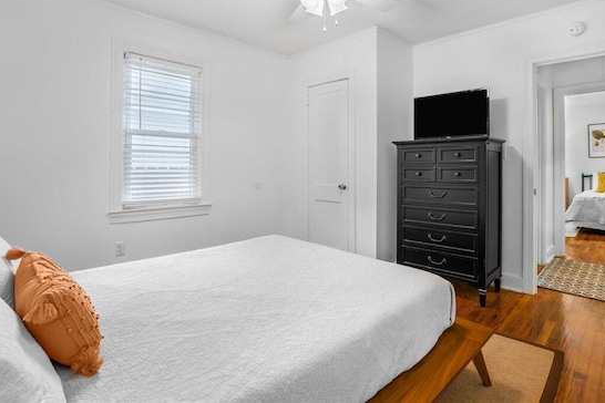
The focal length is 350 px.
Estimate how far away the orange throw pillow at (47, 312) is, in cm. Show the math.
Edge pixels: (8, 250), (100, 368)
Physical span ≈ 40.2 cm
Apparent span = √((100 − 8)² + (368 − 250)²) = 150 px
Distance from the camera = focal length × physical span ÷ apparent span = 350 × 40.2 ÷ 150 = 93.8 cm
